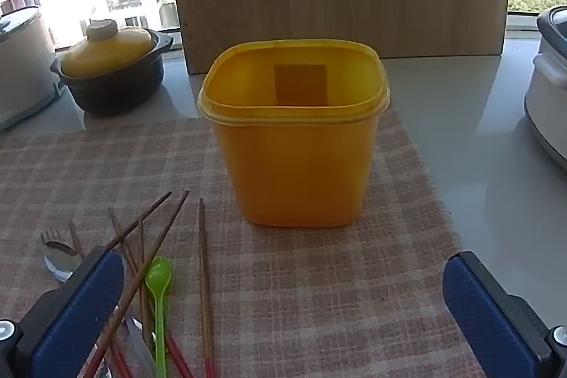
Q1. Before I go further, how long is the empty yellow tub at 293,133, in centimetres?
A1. ~17.3 centimetres

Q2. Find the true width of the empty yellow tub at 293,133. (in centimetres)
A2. ~12.1 centimetres

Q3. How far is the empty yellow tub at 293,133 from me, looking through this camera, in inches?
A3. ~10.9 inches

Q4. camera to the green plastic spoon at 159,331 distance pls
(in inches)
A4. ~10.8 inches

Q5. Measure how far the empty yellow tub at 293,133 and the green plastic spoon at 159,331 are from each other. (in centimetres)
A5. ~18.9 centimetres

